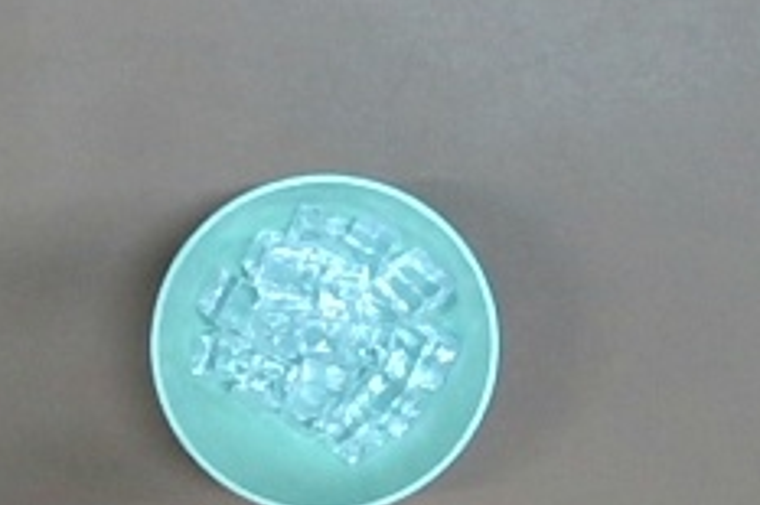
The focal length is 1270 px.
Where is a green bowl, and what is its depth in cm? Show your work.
Location: (256, 454)
Edge pixels: (203, 223), (445, 465)
Span in the image = √((445 − 203)² + (465 − 223)²) = 342 px
Actual span ≈ 13.5 cm
Distance = focal length × actual span / span in the image = 1270 × 13.5 / 342 = 50.1 cm
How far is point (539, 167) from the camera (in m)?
0.529
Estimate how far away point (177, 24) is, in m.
0.521
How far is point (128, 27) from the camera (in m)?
0.522
